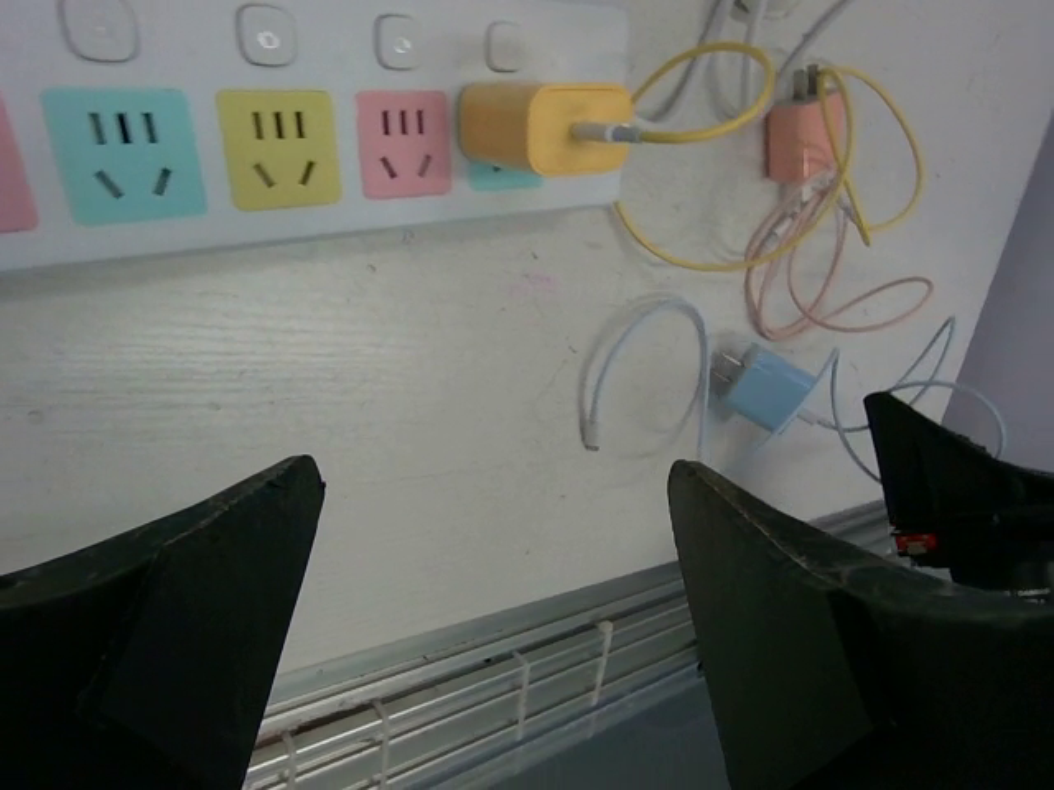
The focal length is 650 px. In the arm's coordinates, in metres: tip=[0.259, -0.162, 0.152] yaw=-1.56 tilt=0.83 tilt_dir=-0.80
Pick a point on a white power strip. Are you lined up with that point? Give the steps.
White power strip: at (188, 124)
Spot straight below the gripper: (287, 349)
Offset right in the picture ≈ -0.030 m
Offset up in the picture ≈ 0.078 m
Picture right, in the arm's axes = (cos(yaw), sin(yaw)) = (cos(-1.56), sin(-1.56)) = (0.011, -1.000)
Picture up, in the arm's axes = (-sin(yaw), cos(yaw)) = (1.000, 0.011)
Move = offset right × picture right + offset up × picture up = -0.030 × (0.011, -1.000) + 0.078 × (1.000, 0.011) = (0.078, 0.031) m
Target = tip + move = (0.259, -0.162) + (0.078, 0.031) = (0.337, -0.131) m
Distance to move = √(0.078² + 0.031²) = 0.084 m
Lined up (within 0.02 m)? 0.084 ≥ 0.02, so no
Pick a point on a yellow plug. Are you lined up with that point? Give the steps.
Yellow plug: at (514, 124)
Spot straight below the gripper: (287, 349)
Offset right in the picture ≈ 0.055 m
Offset up in the picture ≈ 0.078 m
Picture right, in the arm's axes = (cos(yaw), sin(yaw)) = (cos(-1.56), sin(-1.56)) = (0.011, -1.000)
Picture up, in the arm's axes = (-sin(yaw), cos(yaw)) = (1.000, 0.011)
Move = offset right × picture right + offset up × picture up = 0.055 × (0.011, -1.000) + 0.078 × (1.000, 0.011) = (0.079, -0.054) m
Target = tip + move = (0.259, -0.162) + (0.079, -0.054) = (0.338, -0.216) m
Distance to move = √(0.079² + (-0.054)²) = 0.096 m
Lined up (within 0.02 m)? 0.096 ≥ 0.02, so no
